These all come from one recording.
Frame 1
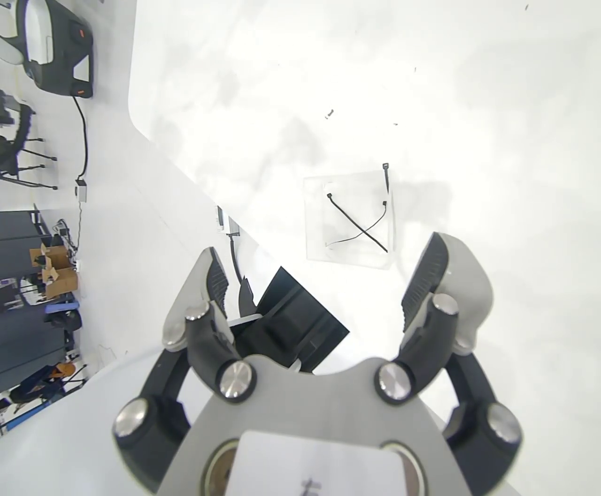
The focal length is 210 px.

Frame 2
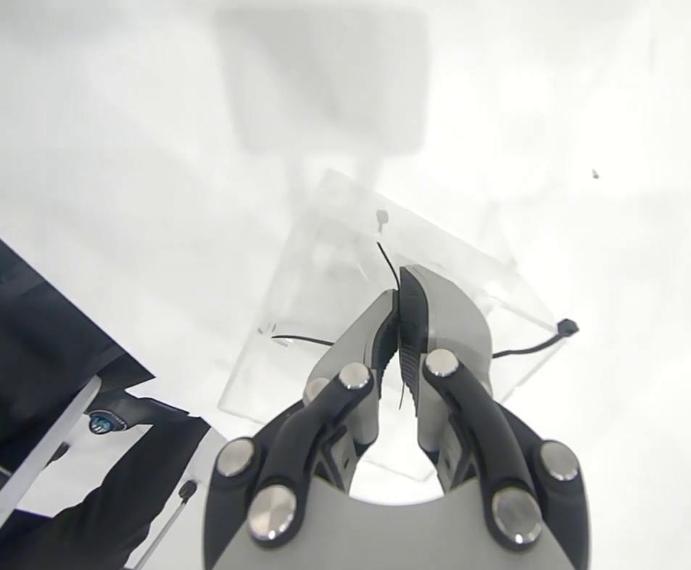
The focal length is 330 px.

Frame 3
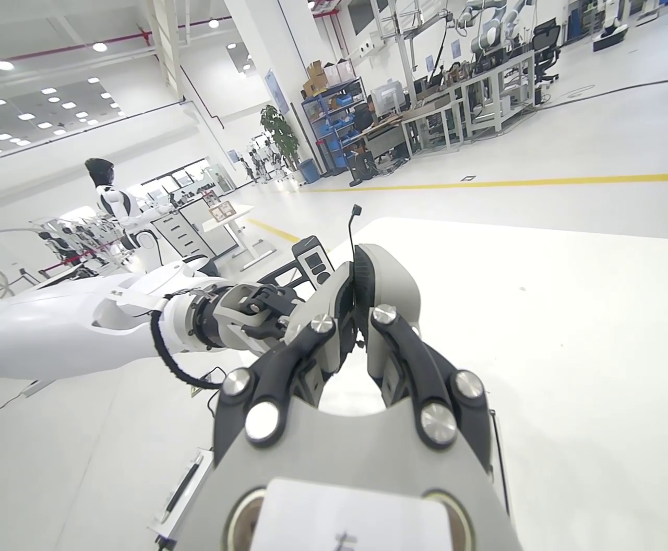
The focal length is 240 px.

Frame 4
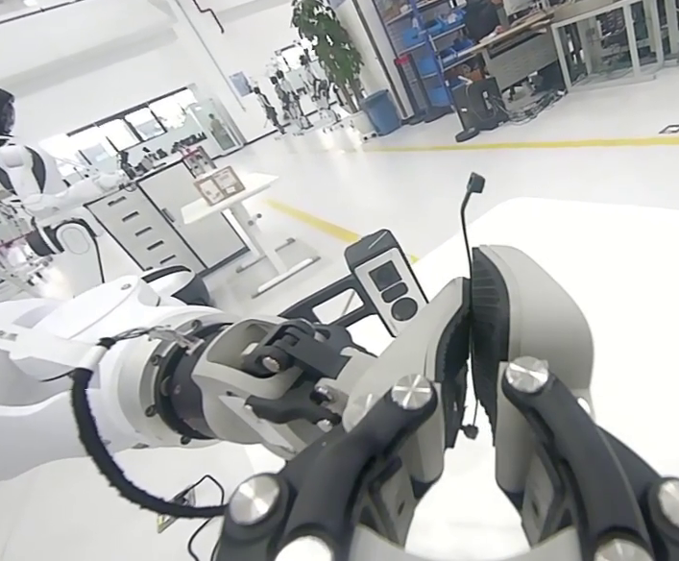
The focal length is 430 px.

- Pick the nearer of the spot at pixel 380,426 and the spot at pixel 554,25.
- the spot at pixel 380,426
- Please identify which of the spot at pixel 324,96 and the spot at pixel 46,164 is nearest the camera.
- the spot at pixel 46,164
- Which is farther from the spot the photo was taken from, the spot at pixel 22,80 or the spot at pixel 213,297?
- the spot at pixel 22,80
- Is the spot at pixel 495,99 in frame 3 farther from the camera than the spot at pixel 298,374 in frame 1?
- yes
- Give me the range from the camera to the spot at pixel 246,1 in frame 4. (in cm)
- 629.4 cm
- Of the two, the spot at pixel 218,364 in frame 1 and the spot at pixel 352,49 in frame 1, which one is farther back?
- the spot at pixel 352,49 in frame 1
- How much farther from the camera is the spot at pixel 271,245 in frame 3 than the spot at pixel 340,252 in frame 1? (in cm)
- 280.7 cm
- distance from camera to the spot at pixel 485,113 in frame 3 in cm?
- 342.7 cm
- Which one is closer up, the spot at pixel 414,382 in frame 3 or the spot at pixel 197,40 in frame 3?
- the spot at pixel 414,382 in frame 3
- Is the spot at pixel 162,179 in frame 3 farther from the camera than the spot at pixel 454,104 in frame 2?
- yes
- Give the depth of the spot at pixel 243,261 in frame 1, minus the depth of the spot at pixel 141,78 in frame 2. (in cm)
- 122.4 cm
